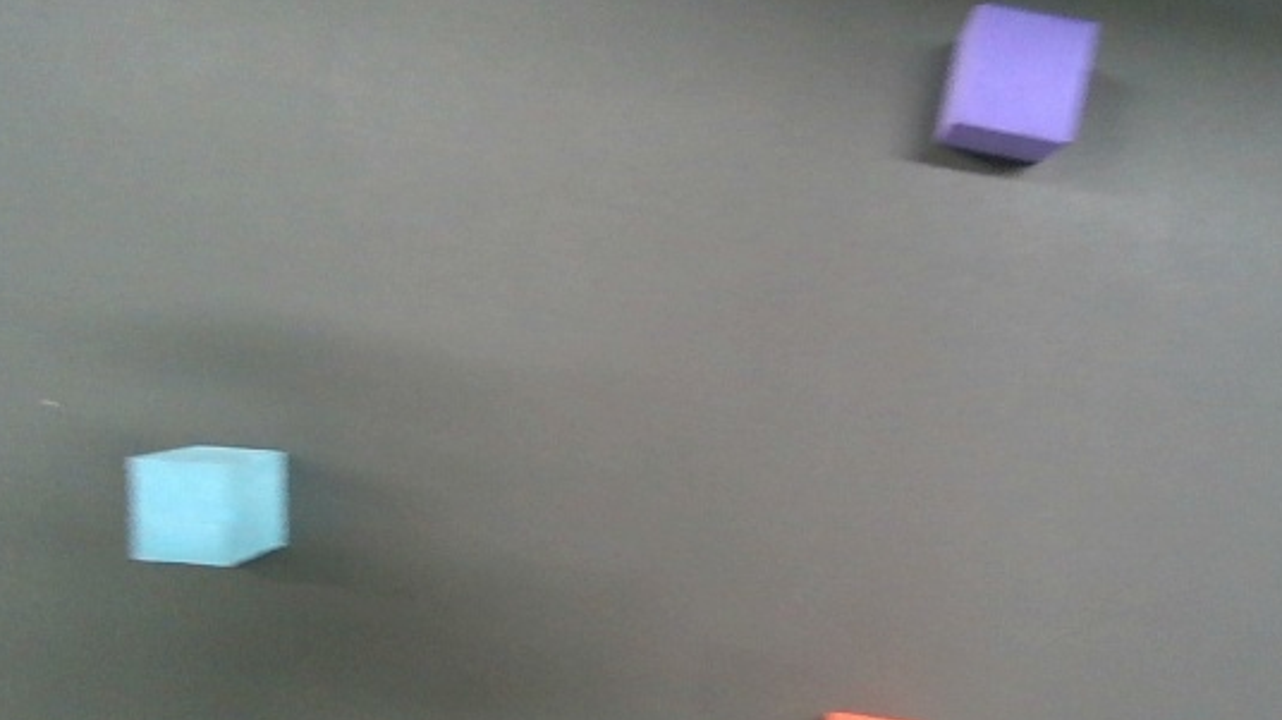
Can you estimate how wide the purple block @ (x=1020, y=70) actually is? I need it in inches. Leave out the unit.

2.7

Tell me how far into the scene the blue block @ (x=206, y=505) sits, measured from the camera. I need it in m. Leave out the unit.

0.534

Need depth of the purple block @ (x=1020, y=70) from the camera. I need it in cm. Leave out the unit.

47.0

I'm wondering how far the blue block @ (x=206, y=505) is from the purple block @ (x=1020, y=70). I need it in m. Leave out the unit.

0.510

